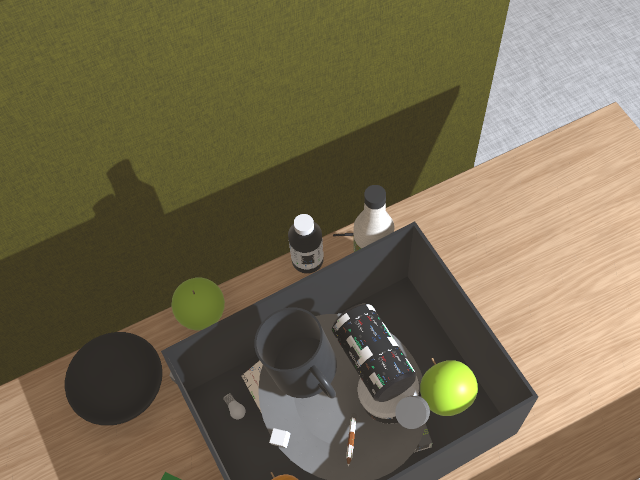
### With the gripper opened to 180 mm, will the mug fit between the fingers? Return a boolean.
True

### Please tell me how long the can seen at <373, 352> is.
At full length, the can seen at <373, 352> measures close to 131 mm.

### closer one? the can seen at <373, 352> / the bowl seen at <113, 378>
When the can seen at <373, 352> and the bowl seen at <113, 378> are compared by distance to the camera, the closer is the can.

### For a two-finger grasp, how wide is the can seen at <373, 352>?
Measured across, the can seen at <373, 352> comes to 64 mm.

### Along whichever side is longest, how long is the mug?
At full length, the mug measures close to 124 mm.

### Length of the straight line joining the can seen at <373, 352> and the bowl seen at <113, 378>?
The actual distance between the can seen at <373, 352> and the bowl seen at <113, 378> is close to 431 mm.

